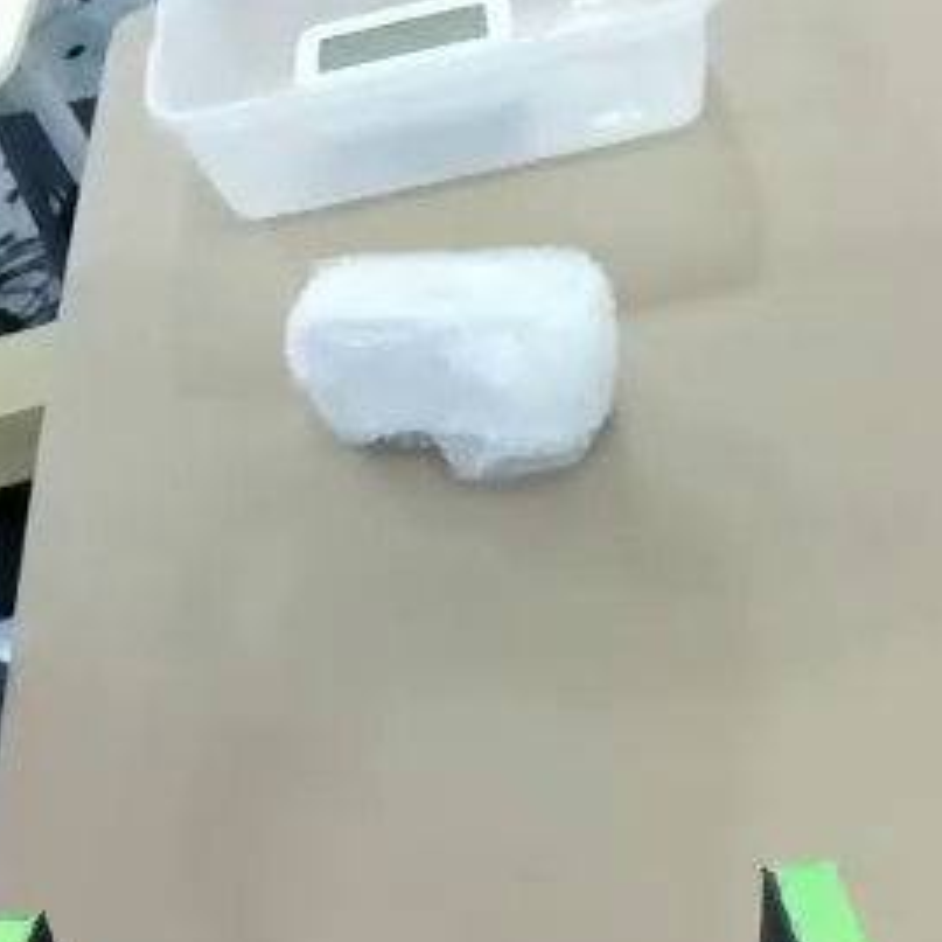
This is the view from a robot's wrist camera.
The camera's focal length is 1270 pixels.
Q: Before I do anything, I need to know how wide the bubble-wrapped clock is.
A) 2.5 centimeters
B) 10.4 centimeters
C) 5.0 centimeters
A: B) 10.4 centimeters
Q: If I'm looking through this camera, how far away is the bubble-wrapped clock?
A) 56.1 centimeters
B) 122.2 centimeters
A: A) 56.1 centimeters
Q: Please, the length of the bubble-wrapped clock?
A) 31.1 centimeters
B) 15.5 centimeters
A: B) 15.5 centimeters
